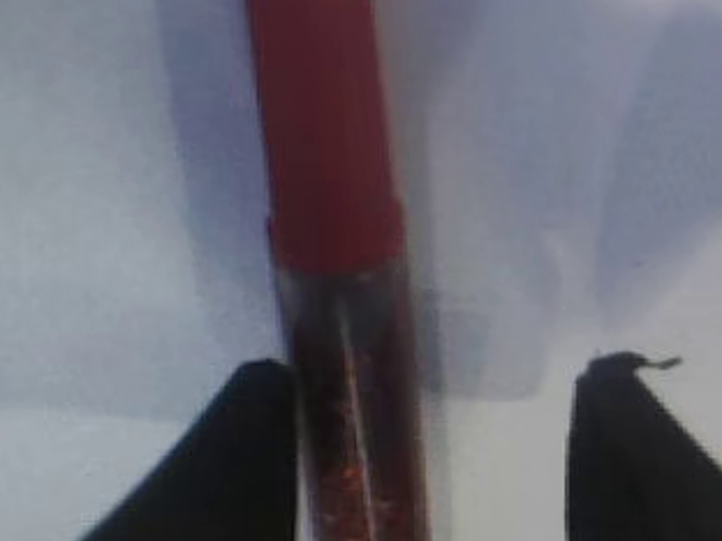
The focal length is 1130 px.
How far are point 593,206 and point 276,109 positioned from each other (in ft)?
0.125

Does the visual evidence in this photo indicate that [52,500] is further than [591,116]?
Yes

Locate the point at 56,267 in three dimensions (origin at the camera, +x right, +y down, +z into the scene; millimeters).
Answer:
(-32, -1, 123)

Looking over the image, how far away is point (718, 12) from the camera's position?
109 mm

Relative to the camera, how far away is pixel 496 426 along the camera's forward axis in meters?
0.139

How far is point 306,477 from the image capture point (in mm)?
128

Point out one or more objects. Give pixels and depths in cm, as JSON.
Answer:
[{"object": "red glitter glue", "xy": [334, 317], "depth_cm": 11.4}]

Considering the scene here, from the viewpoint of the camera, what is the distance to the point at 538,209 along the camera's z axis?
0.399 ft

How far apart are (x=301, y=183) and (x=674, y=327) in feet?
0.166

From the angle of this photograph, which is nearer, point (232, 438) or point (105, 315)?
point (232, 438)

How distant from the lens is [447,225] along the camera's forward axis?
0.401ft

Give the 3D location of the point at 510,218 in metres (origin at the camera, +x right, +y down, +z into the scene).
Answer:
(0.016, -0.006, 0.122)

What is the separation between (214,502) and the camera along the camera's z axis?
9.2cm

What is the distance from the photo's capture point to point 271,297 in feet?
0.415

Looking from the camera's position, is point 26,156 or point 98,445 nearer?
point 26,156

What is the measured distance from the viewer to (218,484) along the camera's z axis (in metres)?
0.095

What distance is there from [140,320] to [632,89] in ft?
0.192
